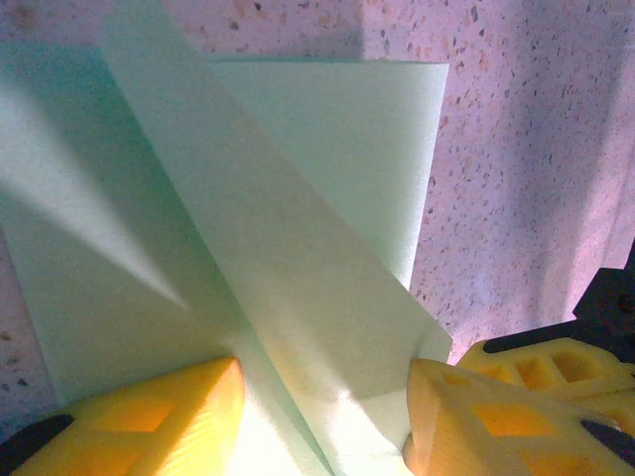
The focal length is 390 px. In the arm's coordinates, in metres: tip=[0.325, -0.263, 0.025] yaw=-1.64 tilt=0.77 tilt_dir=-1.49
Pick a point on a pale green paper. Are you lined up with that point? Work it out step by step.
Pale green paper: pixel (340, 329)
Where the gripper would land if lowered vertically: (322, 379)
Offset right in the picture ~ 0.001 m
Offset up in the picture ~ 0.016 m
Picture right, in the arm's axes = (cos(yaw), sin(yaw)) = (cos(-1.64), sin(-1.64)) = (-0.069, -0.998)
Picture up, in the arm's axes = (-sin(yaw), cos(yaw)) = (0.998, -0.069)
Move = offset right * picture right + offset up * picture up = 0.001 * (-0.069, -0.998) + 0.016 * (0.998, -0.069) = (0.016, -0.002) m
Target = tip + move = (0.325, -0.263) + (0.016, -0.002) = (0.341, -0.265) m
Distance to move = sqrt(0.016**2 + (-0.002)**2) = 0.016 m
Lined up (within 0.02 m)? 0.016 < 0.02, so yes
